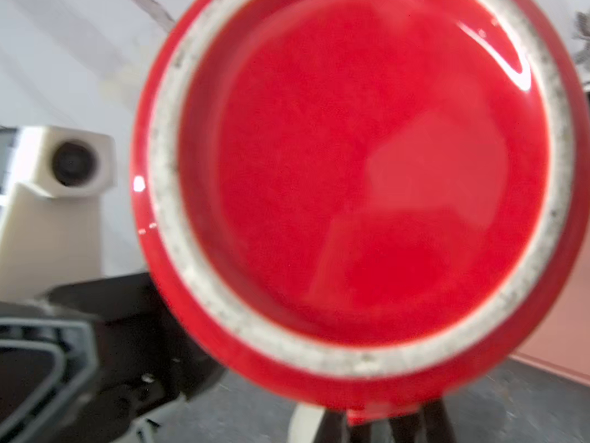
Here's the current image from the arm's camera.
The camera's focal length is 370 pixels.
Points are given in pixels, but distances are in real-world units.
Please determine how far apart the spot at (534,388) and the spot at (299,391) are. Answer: Approximately 34.6 centimetres
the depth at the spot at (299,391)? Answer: Approximately 7.1 centimetres
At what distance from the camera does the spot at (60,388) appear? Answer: Approximately 14.5 centimetres
